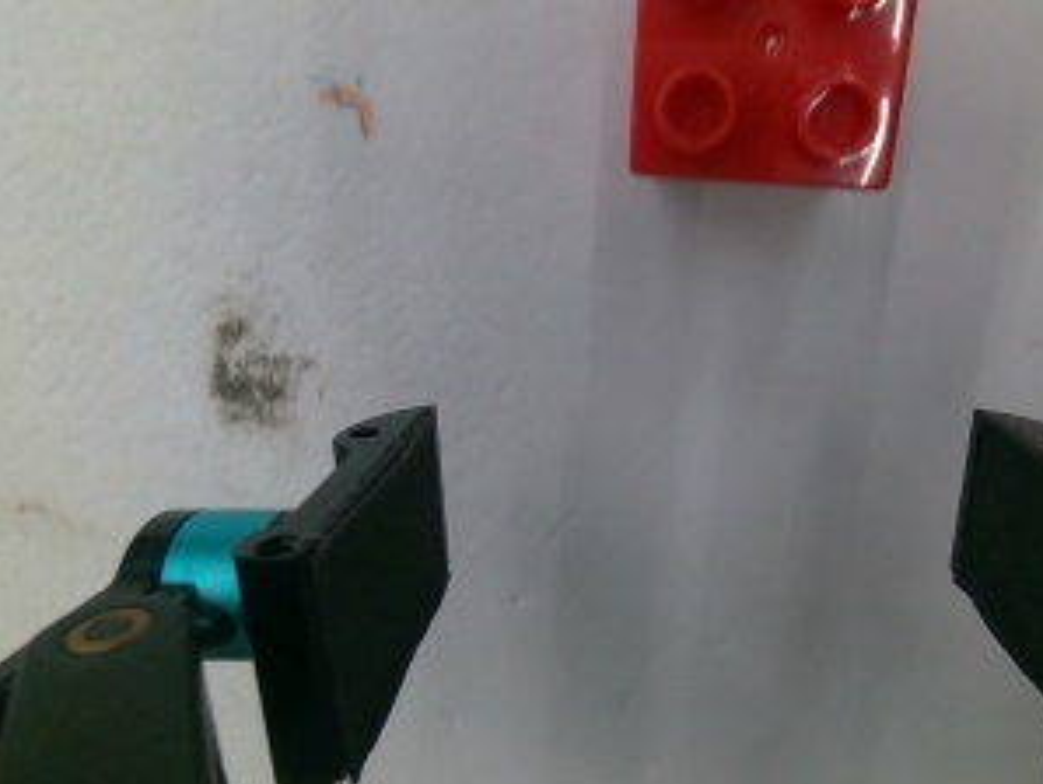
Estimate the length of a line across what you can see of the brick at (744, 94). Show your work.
True size ~ 3.1 cm
Edges: (635, 94), (901, 94)
Apparent size = 901 - 635 = 266 px
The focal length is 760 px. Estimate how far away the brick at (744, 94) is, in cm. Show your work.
Depth = focal length * true size / apparent size = 760 * 3.1 / 266 = 8.9 cm
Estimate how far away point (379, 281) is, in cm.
14.3
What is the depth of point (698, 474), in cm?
14.8
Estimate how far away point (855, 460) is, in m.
0.144
